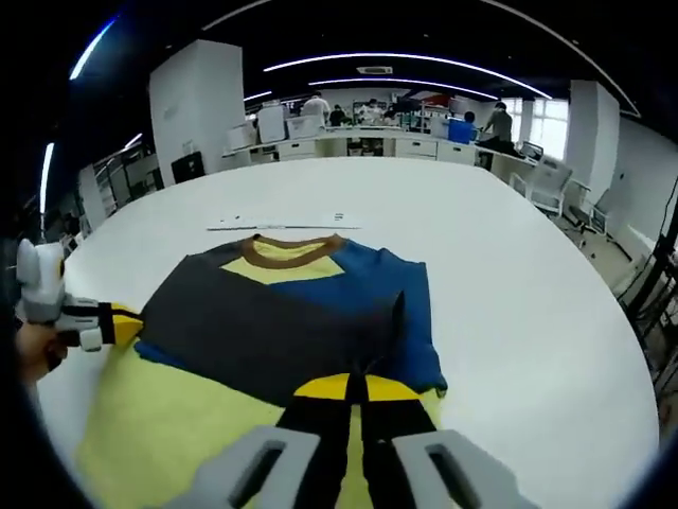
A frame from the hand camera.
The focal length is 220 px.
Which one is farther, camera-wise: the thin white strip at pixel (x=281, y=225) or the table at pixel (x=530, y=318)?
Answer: The thin white strip.
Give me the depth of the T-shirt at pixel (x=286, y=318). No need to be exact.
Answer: 187 mm.
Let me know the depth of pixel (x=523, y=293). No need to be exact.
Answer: 201 mm.
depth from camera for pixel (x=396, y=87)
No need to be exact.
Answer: 4311 mm.
